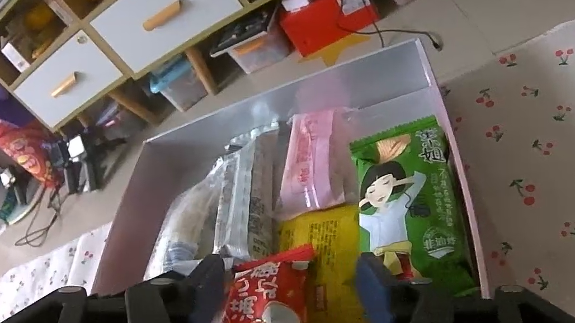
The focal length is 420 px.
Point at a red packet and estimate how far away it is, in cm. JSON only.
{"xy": [265, 315], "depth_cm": 17.9}
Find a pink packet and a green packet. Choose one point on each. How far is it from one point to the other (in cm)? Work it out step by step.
Pink packet: pixel (312, 184), depth ≈ 25.2 cm
Green packet: pixel (408, 217), depth ≈ 18.4 cm
Difference across the image ≈ 4.2 cm
Depth difference = 25.2 − 18.4 = 6.8 cm
Straight-line distance = √(difference across the image² + depth difference²) = √(4.2² + 6.8²) = 8.0 cm
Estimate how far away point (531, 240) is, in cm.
18.8
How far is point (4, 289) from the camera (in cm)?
44.4
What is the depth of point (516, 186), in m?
0.211
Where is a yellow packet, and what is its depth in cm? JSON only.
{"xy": [334, 308], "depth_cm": 19.9}
